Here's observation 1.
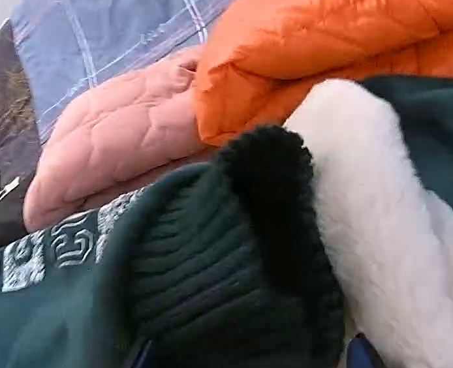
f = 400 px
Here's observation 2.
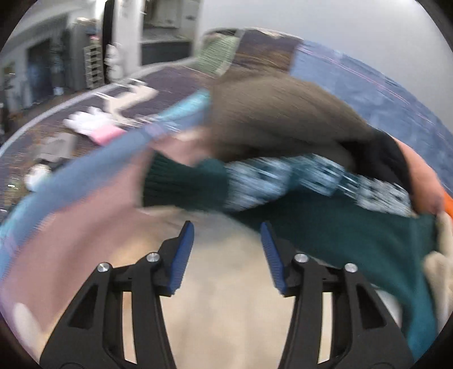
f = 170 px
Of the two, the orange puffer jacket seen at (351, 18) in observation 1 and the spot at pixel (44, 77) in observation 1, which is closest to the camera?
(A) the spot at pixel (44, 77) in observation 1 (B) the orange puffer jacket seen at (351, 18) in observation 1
(B)
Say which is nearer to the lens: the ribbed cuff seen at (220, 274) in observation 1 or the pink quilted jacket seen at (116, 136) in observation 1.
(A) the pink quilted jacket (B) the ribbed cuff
(B)
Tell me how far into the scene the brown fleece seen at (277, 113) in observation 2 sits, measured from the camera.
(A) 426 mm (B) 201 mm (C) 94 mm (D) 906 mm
(B)
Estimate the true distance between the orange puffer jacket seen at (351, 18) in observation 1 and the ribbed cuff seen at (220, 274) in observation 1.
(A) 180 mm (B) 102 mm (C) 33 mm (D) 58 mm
(A)
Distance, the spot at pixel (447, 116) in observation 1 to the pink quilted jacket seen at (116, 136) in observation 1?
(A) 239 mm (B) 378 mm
(A)
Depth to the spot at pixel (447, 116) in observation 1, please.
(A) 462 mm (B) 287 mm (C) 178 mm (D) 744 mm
(C)
